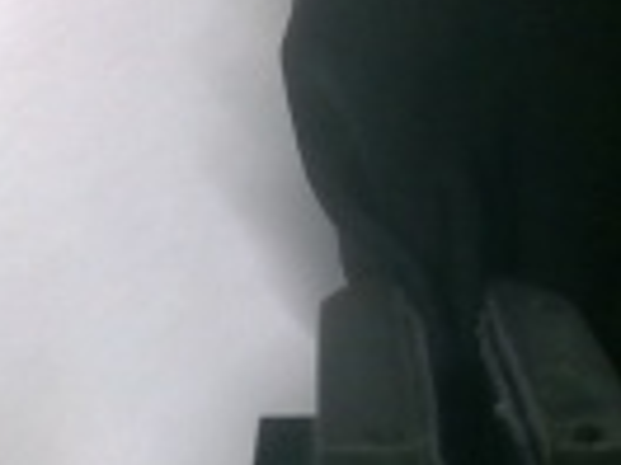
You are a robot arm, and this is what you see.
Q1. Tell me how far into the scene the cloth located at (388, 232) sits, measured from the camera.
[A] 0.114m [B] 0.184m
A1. [A] 0.114m

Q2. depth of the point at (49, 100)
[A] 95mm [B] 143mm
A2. [B] 143mm

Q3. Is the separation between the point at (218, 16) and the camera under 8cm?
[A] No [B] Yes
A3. [A] No

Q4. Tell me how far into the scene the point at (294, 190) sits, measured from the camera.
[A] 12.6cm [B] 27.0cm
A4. [A] 12.6cm

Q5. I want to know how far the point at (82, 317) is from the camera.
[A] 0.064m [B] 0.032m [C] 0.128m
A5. [C] 0.128m

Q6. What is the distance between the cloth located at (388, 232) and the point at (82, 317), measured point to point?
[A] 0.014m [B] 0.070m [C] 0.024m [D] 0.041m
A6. [D] 0.041m

